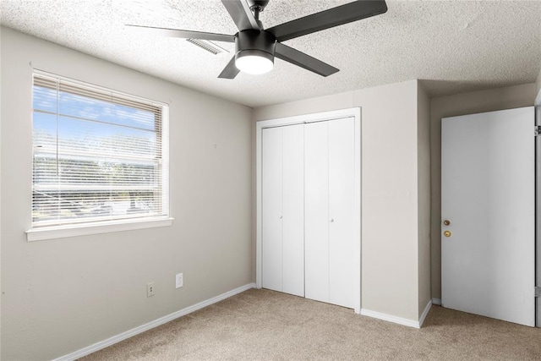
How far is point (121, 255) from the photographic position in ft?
8.98

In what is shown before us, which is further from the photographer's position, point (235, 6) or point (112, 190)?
point (112, 190)

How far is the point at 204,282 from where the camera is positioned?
11.6 ft

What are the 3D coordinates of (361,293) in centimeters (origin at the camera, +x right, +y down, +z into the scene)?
(95, 119, 334)

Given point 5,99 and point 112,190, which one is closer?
point 5,99

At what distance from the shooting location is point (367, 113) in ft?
11.0

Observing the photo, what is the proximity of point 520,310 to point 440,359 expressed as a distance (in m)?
1.28

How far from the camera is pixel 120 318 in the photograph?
8.95 ft

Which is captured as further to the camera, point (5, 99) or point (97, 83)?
point (97, 83)

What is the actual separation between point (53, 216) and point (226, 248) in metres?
1.89

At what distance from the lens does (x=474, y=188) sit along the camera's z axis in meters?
3.36

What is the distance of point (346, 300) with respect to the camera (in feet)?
11.5

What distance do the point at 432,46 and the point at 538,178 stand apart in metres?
1.80

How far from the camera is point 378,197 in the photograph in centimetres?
327

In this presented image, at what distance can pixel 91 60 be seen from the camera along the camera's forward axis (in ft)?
8.39

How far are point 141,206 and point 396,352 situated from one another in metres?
2.52

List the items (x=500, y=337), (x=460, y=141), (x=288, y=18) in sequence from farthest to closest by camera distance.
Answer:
(x=460, y=141), (x=500, y=337), (x=288, y=18)

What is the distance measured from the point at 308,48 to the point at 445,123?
203 centimetres

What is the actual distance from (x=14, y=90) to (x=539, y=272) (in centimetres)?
459

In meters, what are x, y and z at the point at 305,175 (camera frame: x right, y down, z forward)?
(0.42, -0.06, 3.82)

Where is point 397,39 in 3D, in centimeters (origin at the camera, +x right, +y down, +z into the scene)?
(88, -98, 222)

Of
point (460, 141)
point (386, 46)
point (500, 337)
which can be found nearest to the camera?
point (386, 46)

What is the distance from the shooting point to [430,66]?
271 cm
